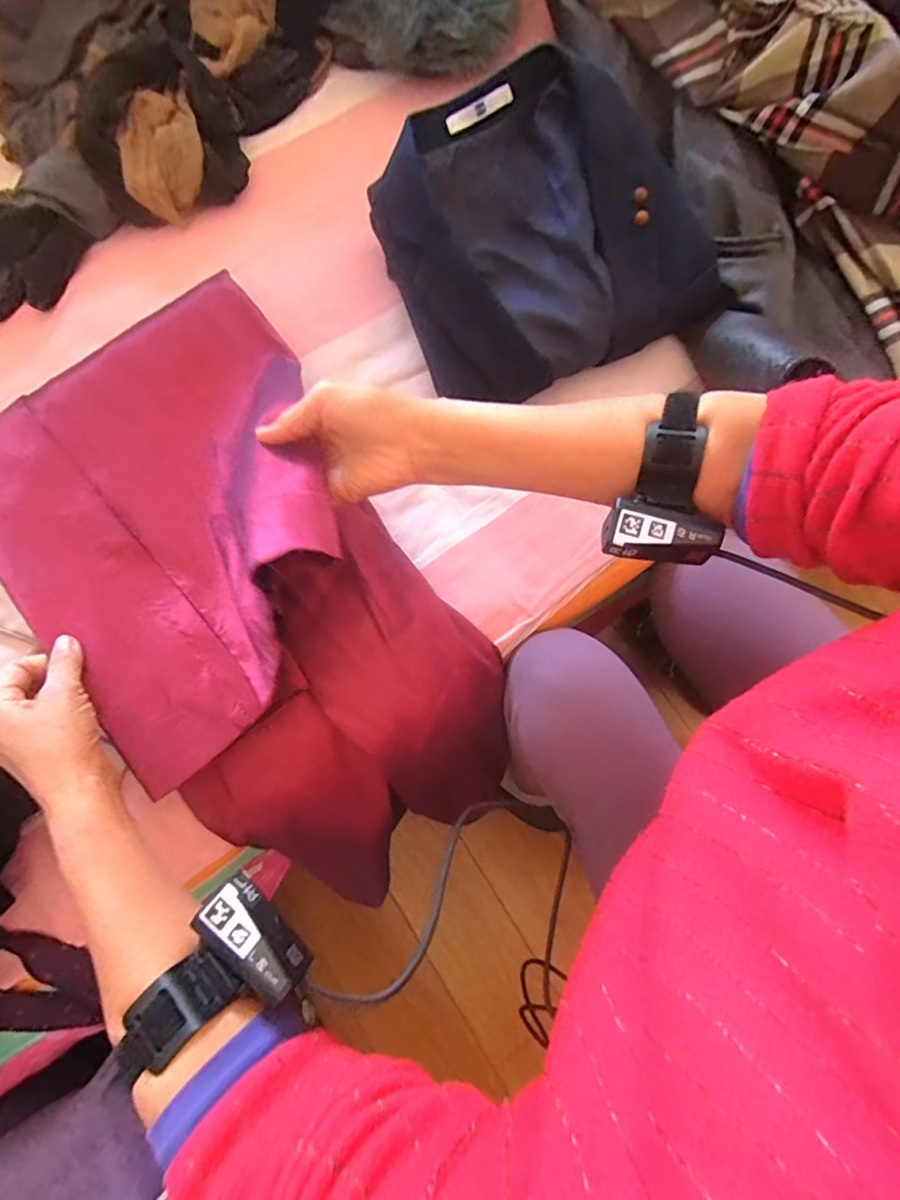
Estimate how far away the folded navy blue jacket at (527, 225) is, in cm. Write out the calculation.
Endpoints: (479, 85), (605, 365)
Actual size ≈ 28.5 cm
Apparent size = √((605 − 479)² + (365 − 85)²) = 307 px
Focal length ≈ 530 px
Distance from the camera = focal length × actual size / apparent size = 530 × 28.5 / 307 = 49.2 cm
